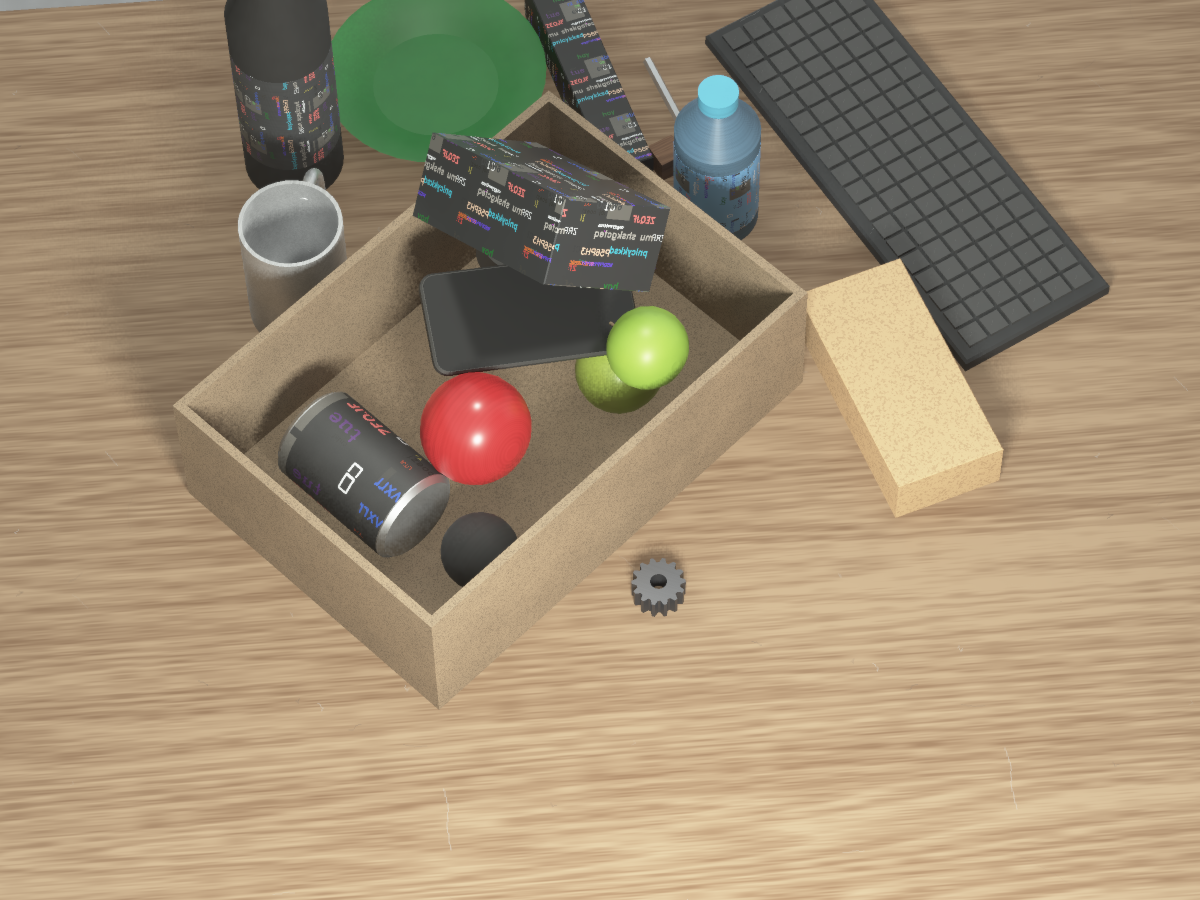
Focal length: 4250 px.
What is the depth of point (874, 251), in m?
3.201
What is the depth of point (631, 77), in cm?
329.9
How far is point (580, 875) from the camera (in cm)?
294.3
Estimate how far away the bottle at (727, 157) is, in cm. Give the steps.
Real span ≈ 6.3 cm
Opposite edges: (674, 156), (759, 158)
Apparent span = √((759 − 674)² + (158 − 156)²) = 85 px
Distance = focal length × real span / apparent span = 4250 × 6.3 / 85 = 315.0 cm
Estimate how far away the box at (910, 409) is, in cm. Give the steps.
Real span ≈ 18.6 cm
Opposite edges: (843, 279), (955, 495)
Apparent span = √((955 − 843)² + (495 − 279)²) = 243 px
Distance = focal length × real span / apparent span = 4250 × 18.6 / 243 = 325.3 cm
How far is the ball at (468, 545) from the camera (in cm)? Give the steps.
Real span ≈ 5.3 cm
Opposite edges: (444, 567), (499, 518)
Apparent span = √((499 − 444)² + (567 − 518)²) = 74 px
Distance = focal length × real span / apparent span = 4250 × 5.3 / 74 = 304.4 cm
